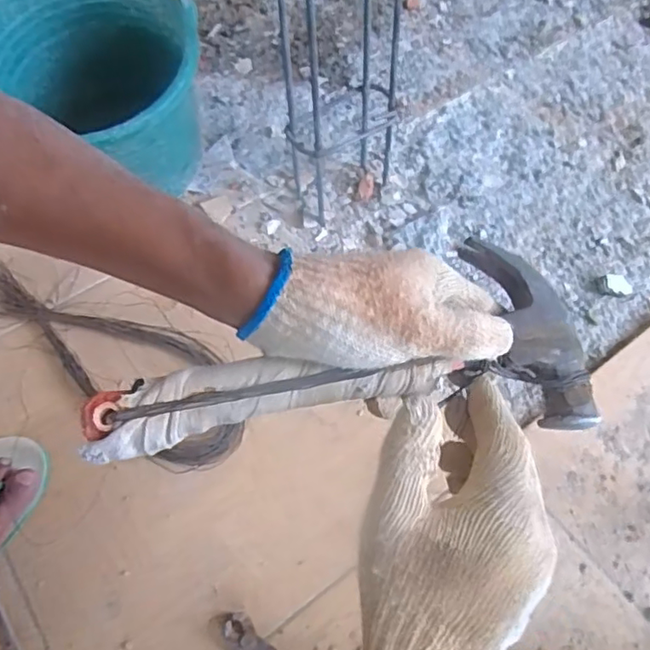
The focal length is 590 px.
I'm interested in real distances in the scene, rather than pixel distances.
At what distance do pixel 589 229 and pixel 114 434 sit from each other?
74.6 centimetres

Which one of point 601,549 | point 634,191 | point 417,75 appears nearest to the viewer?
point 601,549

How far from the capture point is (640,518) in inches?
24.92

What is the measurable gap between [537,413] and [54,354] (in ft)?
1.956

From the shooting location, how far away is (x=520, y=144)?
3.032 feet

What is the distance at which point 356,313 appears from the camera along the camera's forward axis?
0.300 metres

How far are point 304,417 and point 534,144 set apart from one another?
1.881 feet

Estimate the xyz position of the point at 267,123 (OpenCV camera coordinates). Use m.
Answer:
(-0.091, -0.322, 0.942)

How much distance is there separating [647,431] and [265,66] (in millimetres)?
821

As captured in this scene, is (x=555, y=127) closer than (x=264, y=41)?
Yes

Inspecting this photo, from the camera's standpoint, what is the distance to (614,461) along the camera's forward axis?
66.1cm

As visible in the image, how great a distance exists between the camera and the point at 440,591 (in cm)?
26.7

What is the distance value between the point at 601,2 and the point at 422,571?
46.06 inches

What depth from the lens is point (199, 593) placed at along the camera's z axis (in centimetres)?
60.0

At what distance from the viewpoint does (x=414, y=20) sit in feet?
3.443

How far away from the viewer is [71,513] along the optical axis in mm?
634

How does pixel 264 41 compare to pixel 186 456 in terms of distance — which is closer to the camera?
pixel 186 456

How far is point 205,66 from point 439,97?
0.403 m

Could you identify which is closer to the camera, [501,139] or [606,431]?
[606,431]

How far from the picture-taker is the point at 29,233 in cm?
32.9

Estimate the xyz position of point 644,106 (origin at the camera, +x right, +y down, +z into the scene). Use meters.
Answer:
(0.520, -0.355, 0.951)

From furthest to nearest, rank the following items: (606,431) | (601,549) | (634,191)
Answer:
(634,191), (606,431), (601,549)

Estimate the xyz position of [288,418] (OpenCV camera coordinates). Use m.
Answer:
(-0.044, 0.112, 0.706)
